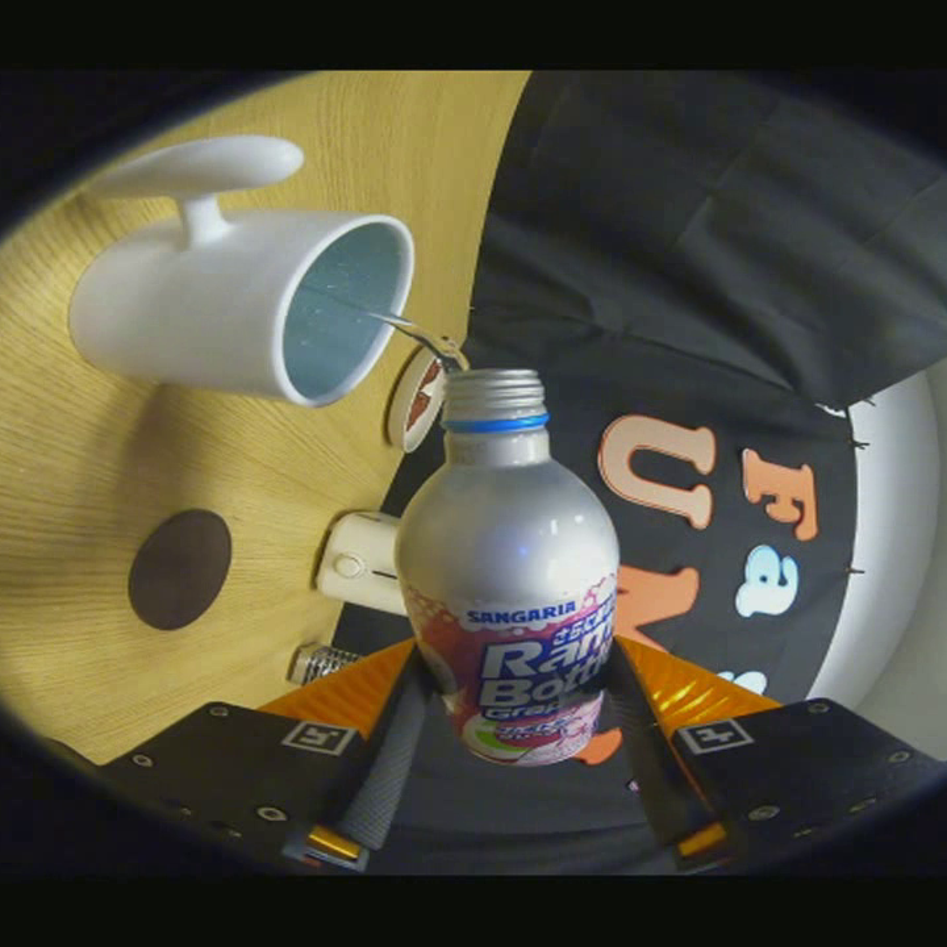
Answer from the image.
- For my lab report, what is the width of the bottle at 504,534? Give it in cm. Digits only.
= 5.7
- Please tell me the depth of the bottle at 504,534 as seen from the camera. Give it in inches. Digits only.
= 3.8
